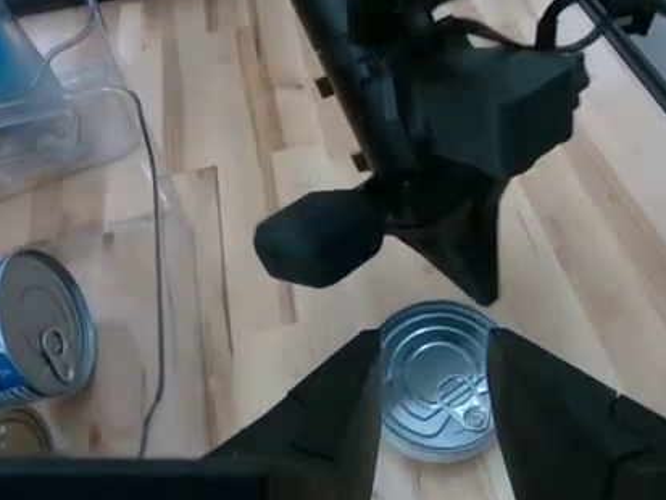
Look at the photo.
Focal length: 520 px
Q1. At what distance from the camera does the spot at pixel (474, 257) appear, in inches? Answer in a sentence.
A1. From the lens, the spot at pixel (474, 257) is about 10.5 inches away.

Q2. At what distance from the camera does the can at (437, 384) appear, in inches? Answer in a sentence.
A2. From the lens, the can at (437, 384) is about 10.9 inches away.

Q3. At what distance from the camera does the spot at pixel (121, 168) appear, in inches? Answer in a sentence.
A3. From the lens, the spot at pixel (121, 168) is about 17.5 inches away.

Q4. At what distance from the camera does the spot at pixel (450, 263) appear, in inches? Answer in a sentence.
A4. From the lens, the spot at pixel (450, 263) is about 10.6 inches away.

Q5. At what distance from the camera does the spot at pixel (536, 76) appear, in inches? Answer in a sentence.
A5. From the lens, the spot at pixel (536, 76) is about 7.3 inches away.

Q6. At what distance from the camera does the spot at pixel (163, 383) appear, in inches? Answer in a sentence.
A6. From the lens, the spot at pixel (163, 383) is about 13.1 inches away.

